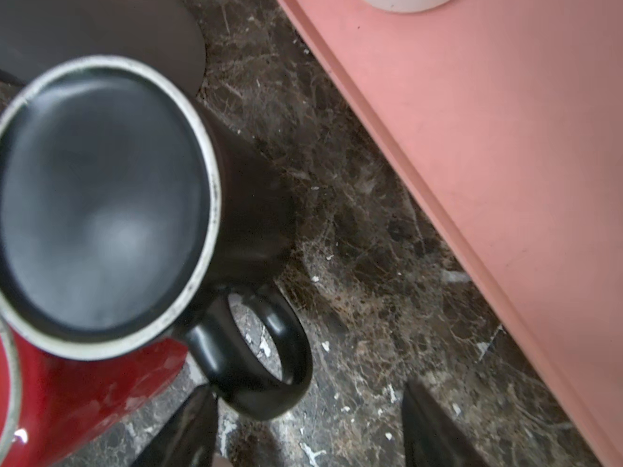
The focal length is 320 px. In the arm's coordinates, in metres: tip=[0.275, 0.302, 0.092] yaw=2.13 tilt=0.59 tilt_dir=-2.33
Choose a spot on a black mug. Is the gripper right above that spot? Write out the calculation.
Black mug: pixel (95, 204)
Going straight down, the gripper lands at: (317, 365)
Offset right in the image ≈ -0.056 m
Offset up in the image ≈ 0.054 m
Image right, in the arm's axes = (cos(yaw), sin(yaw)) = (cos(2.13), sin(2.13)) = (-0.531, 0.848)
Image up, in the arm's axes = (-sin(yaw), cos(yaw)) = (-0.848, -0.531)
Move = offset right · image right + offset up · image up = -0.056 · (-0.531, 0.848) + 0.054 · (-0.848, -0.531) = (-0.016, -0.076) m
New position = tip + move = (0.275, 0.302) + (-0.016, -0.076) = (0.259, 0.226) m
Distance to move = √((-0.016)² + (-0.076)²) = 0.078 m
Lined up (within 0.02 m)? 0.078 ≥ 0.02, so no
